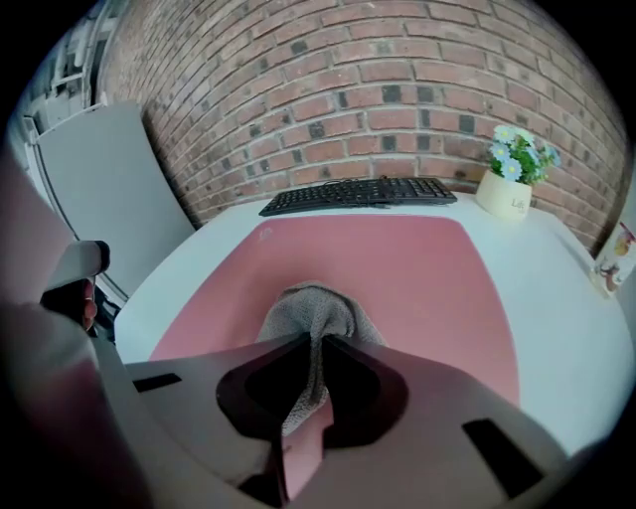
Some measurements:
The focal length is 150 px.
Need depth of the spot at pixel [293, 174] from the camera. A rough figure will do. -> around 424 millimetres
What's the distance to the spot at pixel [425, 139] from the camera position? A rough figure will do. -> around 253 millimetres
Please tell me the depth of the spot at pixel [366, 257] as seen from the camera. A rough figure will do. -> around 182 millimetres
